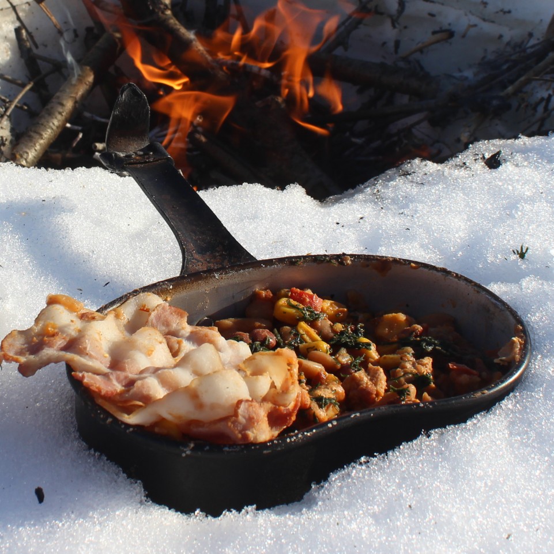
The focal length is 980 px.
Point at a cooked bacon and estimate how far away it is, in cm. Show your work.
Pixel: (230, 402)
Endpoints: (117, 417), (299, 386)
Size in the image = √((299 - 117)² + (417 - 386)²) = 185 px
Actual size ≈ 6.1 cm
Depth = focal length · actual size / size in the image = 980 · 6.1 / 185 = 32.3 cm
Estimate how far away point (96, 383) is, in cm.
32.5
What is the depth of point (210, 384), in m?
0.323
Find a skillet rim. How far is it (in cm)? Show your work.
Pixel: (342, 419)
Endpoints: (76, 391), (529, 350)
Size in the image = √((529 - 76)² + (391 - 350)²) = 455 px
Actual size ≈ 15.7 cm
Depth = focal length · actual size / size in the image = 980 · 15.7 / 455 = 33.8 cm
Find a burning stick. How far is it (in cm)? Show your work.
Pixel: (65, 103)
Endpoints: (18, 163), (115, 36)
Size in the image = √((115 - 18)² + (163 - 36)²) = 160 px
Actual size ≈ 9.7 cm
Depth = focal length · actual size / size in the image = 980 · 9.7 / 160 = 59.4 cm
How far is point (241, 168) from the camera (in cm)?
60.5
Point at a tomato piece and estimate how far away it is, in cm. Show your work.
Pixel: (306, 298)
Endpoints: (290, 291), (322, 305)
Size in the image = √((322 - 290)² + (305 - 291)²) = 35 px
Actual size ≈ 1.4 cm
Depth = focal length · actual size / size in the image = 980 · 1.4 / 35 = 39.2 cm
